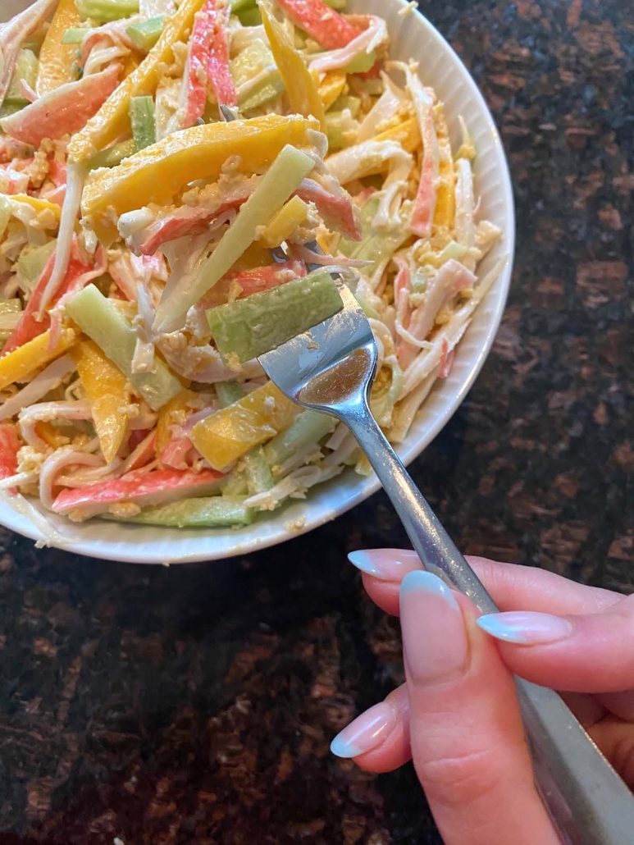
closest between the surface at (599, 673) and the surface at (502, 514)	the surface at (599, 673)
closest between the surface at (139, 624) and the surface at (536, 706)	the surface at (536, 706)
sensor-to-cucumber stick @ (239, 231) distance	7.6 in
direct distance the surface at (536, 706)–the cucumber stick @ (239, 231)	5.0 in
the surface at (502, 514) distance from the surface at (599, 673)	3.9 in
